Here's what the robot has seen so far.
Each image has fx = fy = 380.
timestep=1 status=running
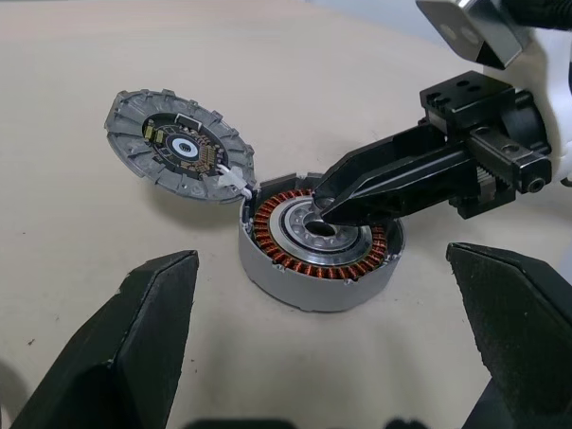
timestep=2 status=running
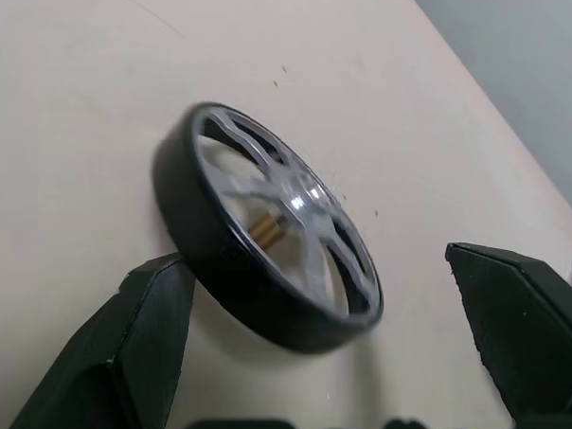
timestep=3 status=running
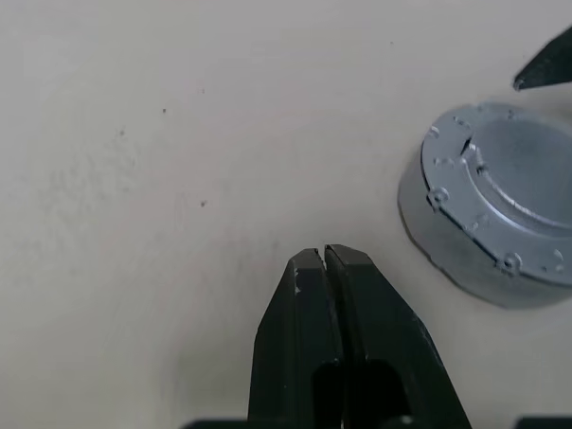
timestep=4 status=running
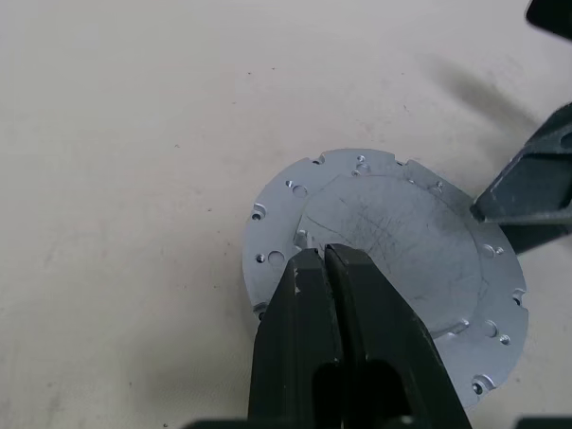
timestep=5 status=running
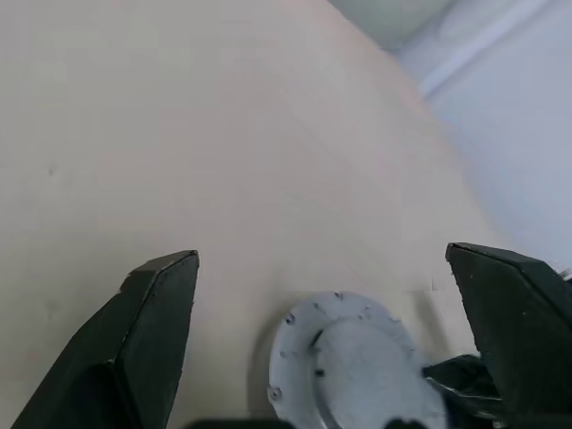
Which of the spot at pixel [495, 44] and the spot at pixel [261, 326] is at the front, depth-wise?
spot at pixel [261, 326]
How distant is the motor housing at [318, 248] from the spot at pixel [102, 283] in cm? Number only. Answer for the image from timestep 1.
10.8
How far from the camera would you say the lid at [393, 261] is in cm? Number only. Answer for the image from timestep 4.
11.1
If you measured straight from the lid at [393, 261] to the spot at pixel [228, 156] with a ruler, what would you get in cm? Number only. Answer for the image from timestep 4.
8.5
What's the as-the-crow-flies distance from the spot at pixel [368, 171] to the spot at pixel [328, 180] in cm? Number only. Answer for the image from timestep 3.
2.2
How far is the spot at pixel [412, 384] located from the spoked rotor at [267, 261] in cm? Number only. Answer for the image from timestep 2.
10.1
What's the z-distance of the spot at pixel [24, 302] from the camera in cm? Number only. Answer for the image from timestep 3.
12.3
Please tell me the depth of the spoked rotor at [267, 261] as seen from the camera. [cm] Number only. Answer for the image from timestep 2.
8.1
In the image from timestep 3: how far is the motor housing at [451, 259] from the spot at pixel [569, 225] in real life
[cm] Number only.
4.2
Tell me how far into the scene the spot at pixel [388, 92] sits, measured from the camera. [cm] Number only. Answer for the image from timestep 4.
20.9
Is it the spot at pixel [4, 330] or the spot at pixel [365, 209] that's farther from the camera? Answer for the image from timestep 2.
spot at pixel [365, 209]
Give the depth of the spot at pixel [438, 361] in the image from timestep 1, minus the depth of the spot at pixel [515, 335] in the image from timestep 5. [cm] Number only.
10.2
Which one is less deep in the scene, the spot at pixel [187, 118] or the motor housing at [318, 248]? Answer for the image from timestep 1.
motor housing at [318, 248]
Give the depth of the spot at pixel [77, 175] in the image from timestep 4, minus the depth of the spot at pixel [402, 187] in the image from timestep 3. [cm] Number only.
-2.5
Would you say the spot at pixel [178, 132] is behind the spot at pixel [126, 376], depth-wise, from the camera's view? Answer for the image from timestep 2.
Yes.
